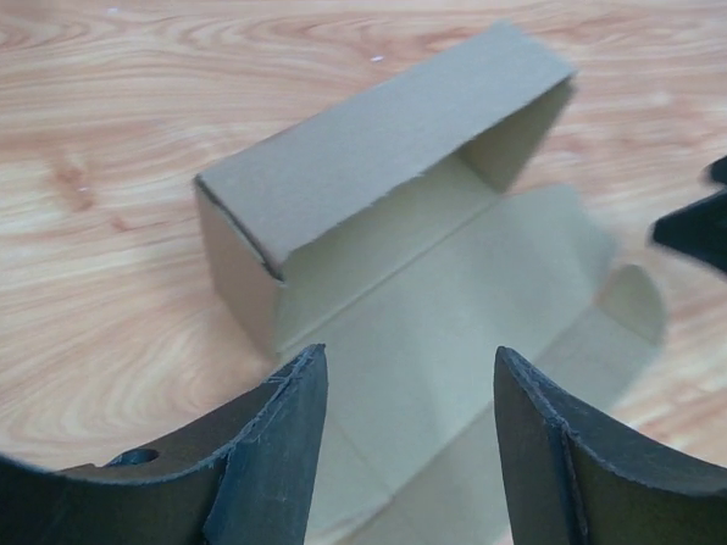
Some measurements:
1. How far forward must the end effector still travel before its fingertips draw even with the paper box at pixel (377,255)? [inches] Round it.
Approx. 5 inches.
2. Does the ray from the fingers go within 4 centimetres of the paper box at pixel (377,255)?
No.
